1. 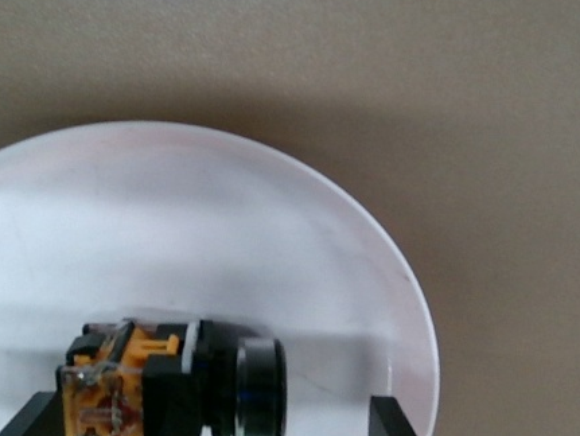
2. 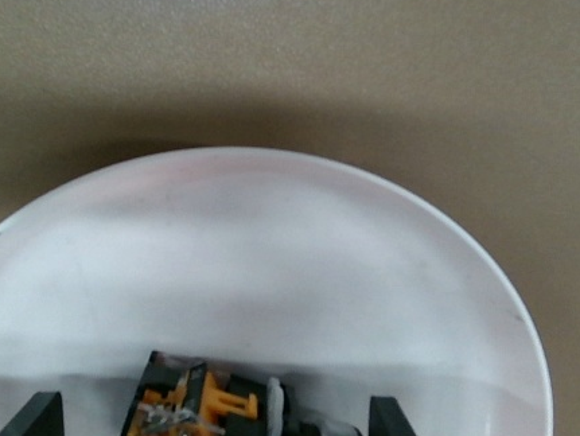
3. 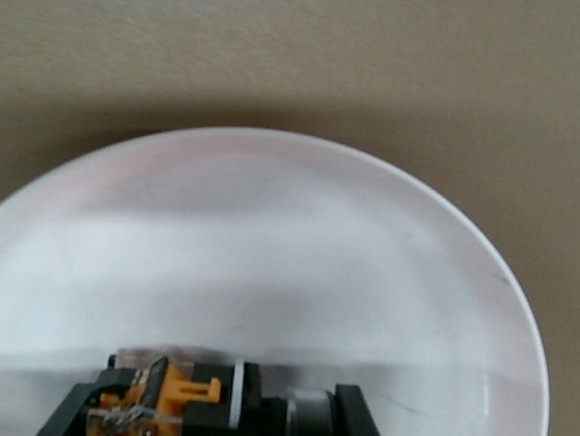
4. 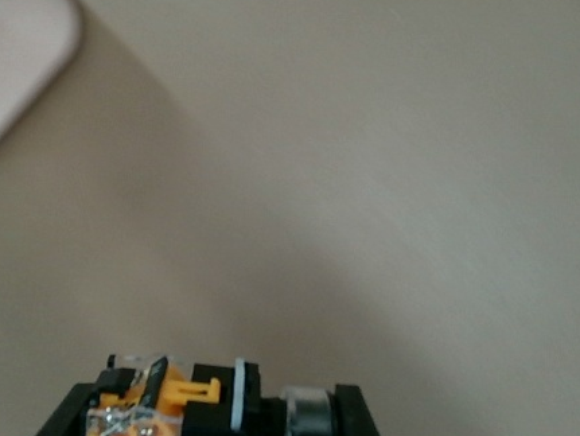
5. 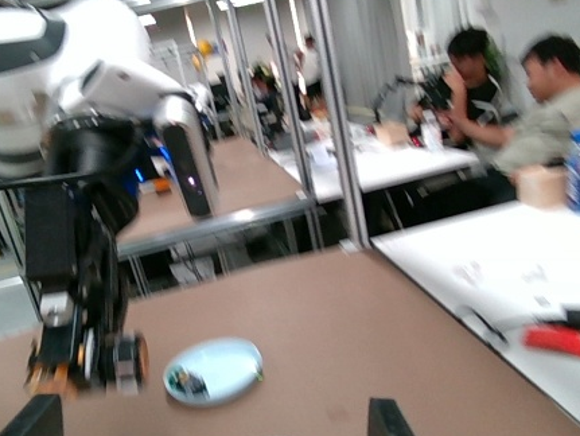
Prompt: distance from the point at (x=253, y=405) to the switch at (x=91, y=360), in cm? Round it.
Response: 54

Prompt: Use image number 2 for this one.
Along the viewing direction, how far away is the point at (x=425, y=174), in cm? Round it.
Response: 15

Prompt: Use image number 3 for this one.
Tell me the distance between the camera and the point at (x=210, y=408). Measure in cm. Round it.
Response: 13

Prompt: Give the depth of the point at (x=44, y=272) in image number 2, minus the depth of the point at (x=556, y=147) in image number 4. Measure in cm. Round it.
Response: -25

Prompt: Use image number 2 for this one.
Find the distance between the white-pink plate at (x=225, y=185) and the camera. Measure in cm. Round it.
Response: 14

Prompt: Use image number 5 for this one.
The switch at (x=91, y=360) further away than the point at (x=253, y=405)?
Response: no

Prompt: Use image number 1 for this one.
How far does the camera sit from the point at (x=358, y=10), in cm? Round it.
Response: 15

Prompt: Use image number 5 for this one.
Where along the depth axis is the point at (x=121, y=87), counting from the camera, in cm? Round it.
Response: 43

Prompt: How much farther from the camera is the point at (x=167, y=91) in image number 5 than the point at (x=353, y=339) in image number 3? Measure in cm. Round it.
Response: 29

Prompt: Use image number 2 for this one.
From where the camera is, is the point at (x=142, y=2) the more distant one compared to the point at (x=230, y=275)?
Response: no

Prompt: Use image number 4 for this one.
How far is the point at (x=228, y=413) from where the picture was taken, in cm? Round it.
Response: 13

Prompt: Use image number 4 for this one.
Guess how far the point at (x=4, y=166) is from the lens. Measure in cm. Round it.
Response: 46

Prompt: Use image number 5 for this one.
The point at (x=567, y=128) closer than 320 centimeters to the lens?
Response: yes

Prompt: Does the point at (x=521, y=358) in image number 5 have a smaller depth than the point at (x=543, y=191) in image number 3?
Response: no

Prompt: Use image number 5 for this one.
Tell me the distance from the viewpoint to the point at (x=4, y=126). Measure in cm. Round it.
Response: 45

